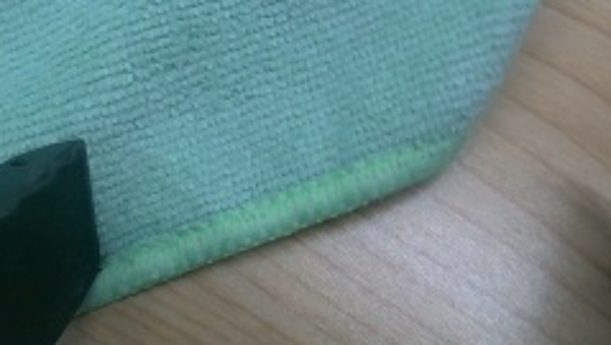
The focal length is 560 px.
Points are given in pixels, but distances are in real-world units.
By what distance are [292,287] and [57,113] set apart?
0.05 meters

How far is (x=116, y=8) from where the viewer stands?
9.4cm

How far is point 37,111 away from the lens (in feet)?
0.30

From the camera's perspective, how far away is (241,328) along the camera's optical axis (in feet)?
0.32

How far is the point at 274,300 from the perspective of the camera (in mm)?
98

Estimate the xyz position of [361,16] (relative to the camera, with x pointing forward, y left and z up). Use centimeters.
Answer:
(9.4, -1.0, 2.7)

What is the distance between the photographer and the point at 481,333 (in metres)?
0.10

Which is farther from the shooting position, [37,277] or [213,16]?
[213,16]

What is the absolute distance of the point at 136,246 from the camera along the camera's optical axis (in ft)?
0.29

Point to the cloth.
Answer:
[175,16]

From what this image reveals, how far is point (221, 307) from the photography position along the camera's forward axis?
9.7 centimetres

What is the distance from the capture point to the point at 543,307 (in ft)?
0.32

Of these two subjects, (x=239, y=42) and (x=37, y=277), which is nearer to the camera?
(x=37, y=277)

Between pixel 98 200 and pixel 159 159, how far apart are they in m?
0.01

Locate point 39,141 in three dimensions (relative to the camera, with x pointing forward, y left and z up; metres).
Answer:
(0.091, 0.044, 0.005)

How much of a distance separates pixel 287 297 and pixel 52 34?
62mm

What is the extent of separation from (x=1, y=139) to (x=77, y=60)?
0.71 inches

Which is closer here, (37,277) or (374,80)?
(37,277)
